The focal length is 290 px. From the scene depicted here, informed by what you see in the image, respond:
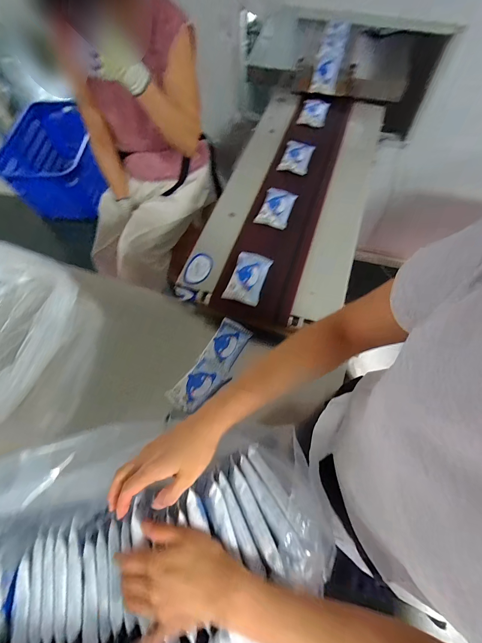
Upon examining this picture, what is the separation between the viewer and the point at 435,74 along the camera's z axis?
1.073m

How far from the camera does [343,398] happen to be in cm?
42.9

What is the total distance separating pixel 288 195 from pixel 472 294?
739mm

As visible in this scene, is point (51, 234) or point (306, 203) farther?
point (51, 234)

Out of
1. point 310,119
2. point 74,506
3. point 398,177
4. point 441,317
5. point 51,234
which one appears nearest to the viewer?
point 441,317

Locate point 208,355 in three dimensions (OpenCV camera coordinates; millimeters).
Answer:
(-81, 88, 718)

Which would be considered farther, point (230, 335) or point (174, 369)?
point (174, 369)

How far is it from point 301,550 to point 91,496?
29.9cm

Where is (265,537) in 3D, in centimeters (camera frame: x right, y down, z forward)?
(2.8, 24.8, 31.6)

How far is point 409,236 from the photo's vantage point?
5.256 ft

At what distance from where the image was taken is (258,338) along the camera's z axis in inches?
32.36

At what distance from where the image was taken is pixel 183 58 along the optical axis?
0.811 metres

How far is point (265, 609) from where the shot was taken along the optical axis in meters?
0.265

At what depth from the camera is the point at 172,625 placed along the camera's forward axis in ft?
0.908

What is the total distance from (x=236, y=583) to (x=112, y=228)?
119.6 cm

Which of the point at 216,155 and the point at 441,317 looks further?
the point at 216,155

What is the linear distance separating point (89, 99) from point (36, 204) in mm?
1204

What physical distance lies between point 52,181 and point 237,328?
1746mm

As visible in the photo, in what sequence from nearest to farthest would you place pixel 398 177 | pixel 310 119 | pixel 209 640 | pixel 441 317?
pixel 441 317 → pixel 209 640 → pixel 310 119 → pixel 398 177

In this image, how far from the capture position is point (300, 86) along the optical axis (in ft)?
3.920

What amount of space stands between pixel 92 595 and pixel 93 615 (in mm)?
21

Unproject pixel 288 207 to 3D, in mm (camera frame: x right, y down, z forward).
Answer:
(134, -318, 829)

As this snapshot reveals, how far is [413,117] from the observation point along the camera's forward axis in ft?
3.952
